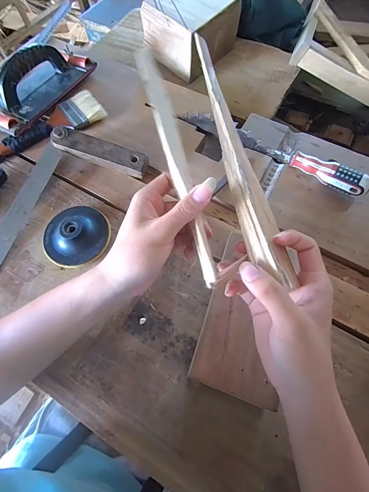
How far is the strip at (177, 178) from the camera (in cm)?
28.3
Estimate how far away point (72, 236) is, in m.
0.342
